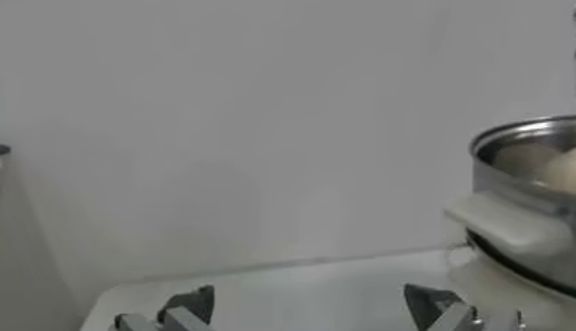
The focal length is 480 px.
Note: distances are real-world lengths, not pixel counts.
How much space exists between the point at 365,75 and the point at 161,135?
0.938 feet

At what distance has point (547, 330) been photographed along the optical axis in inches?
13.36

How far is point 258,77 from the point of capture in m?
0.632

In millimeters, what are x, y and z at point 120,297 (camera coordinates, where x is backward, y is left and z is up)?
(-653, 233, -183)

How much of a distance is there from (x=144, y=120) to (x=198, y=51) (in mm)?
119

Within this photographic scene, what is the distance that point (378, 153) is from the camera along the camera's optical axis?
0.670 metres

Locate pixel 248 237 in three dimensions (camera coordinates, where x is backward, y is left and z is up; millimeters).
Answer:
(-691, 58, -106)

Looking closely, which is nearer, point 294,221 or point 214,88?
point 214,88

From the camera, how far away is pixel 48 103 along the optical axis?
2.053ft

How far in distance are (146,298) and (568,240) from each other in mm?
522

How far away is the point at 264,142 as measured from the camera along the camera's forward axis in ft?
2.154

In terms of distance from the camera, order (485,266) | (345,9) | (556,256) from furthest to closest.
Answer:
(345,9) → (485,266) → (556,256)

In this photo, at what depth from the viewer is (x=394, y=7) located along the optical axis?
24.33 inches

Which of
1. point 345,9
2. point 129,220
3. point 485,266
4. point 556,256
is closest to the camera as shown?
point 556,256

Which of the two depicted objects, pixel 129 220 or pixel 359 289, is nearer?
pixel 359 289

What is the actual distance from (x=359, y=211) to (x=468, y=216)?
0.342 m

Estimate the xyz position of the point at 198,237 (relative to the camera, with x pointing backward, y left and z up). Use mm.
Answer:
(-687, 129, -105)

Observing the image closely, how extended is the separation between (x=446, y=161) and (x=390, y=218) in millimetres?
115

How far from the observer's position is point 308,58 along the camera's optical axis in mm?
630

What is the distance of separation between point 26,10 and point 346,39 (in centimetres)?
40.4

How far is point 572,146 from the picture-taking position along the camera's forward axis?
1.641 ft

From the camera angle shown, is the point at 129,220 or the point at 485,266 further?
the point at 129,220

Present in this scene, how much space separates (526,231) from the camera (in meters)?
0.313
